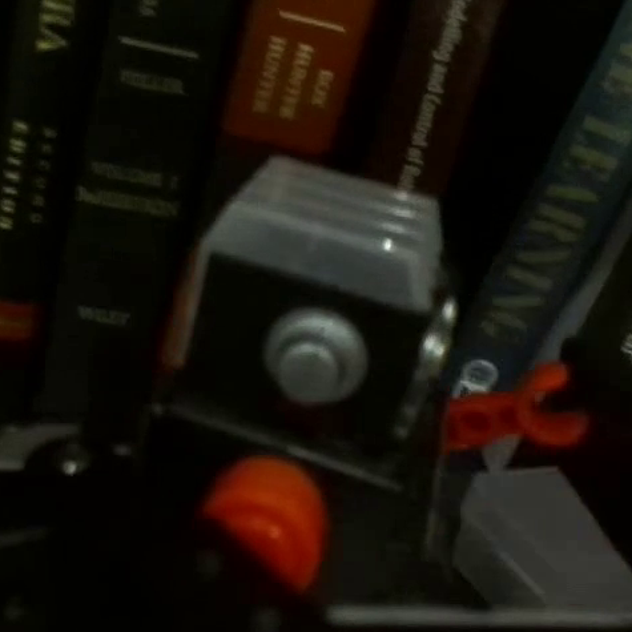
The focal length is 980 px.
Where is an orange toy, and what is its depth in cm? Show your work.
Pixel: (266, 519)
Edge pixels: (225, 469), (323, 552)
Span in pixels = √((323 - 225)² + (552 - 469)²) = 128 px
True span ≈ 1.5 cm
Distance = focal length · true span / span in pixels = 980 · 1.5 / 128 = 11.5 cm
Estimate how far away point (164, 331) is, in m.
0.264
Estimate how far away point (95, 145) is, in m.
0.237
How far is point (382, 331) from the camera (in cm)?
11.9
